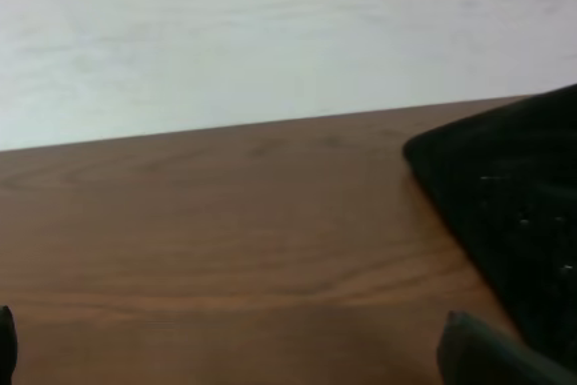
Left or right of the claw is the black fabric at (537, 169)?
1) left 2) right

2) right

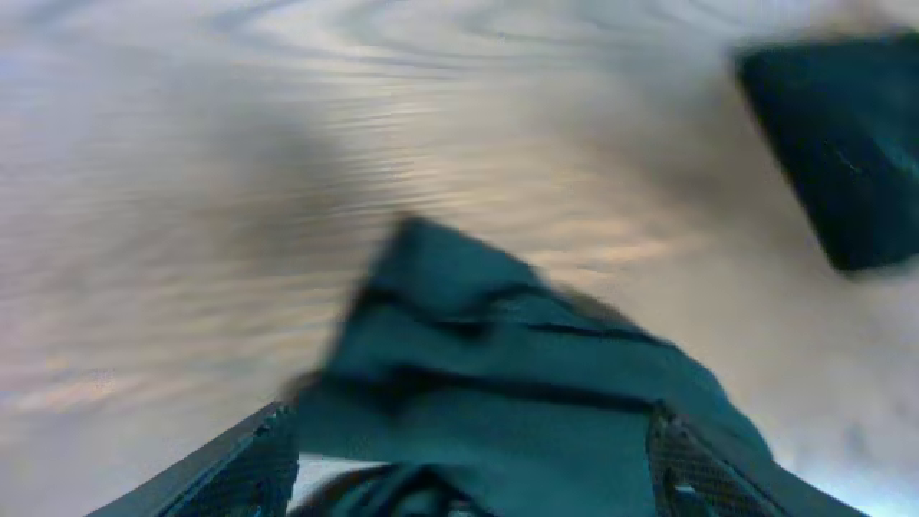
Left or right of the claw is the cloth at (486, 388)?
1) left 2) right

2) right

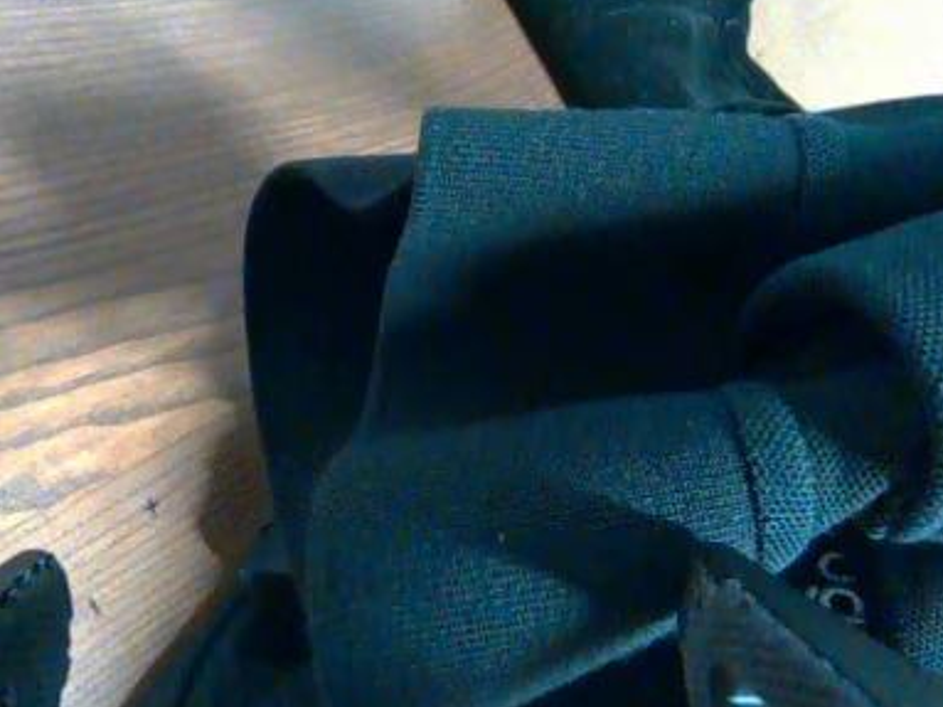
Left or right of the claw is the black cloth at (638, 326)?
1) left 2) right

2) right

